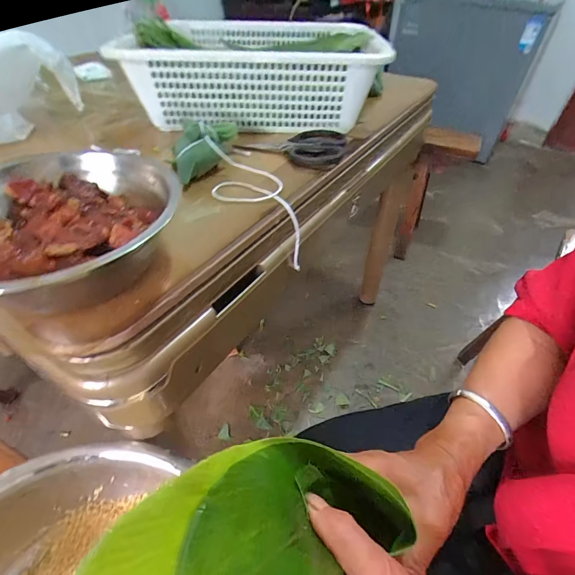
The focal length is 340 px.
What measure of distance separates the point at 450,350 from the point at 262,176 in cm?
105.2

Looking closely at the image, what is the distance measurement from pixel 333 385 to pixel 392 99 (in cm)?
82.9

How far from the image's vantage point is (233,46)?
2.379ft

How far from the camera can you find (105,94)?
2.548ft

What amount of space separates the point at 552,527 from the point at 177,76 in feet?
2.122

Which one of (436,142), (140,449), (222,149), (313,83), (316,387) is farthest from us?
(436,142)

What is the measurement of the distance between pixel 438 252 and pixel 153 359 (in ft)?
5.509

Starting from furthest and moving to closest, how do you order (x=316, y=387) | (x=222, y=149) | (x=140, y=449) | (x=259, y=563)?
1. (x=316, y=387)
2. (x=222, y=149)
3. (x=140, y=449)
4. (x=259, y=563)

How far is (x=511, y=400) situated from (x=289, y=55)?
49.7 cm

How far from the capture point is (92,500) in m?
0.406

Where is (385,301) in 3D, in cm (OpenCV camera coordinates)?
(38.3, 5.7, 131.4)

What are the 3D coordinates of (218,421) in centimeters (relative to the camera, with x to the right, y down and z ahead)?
(-20.3, 39.4, 98.8)

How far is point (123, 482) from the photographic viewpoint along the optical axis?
405 millimetres

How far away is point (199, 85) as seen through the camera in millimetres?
518

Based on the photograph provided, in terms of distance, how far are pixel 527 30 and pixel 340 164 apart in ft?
6.691

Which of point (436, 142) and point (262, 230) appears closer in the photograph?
point (262, 230)

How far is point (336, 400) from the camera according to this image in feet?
3.443

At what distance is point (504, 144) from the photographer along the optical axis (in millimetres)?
2345

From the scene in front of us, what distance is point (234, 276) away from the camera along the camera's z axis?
15.32 inches

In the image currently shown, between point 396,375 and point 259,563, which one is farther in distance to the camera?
point 396,375

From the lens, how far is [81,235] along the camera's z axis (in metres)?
0.287

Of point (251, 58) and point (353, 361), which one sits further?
point (353, 361)

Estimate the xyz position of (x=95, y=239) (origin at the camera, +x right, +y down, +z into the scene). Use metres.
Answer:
(-0.164, -0.041, 0.287)
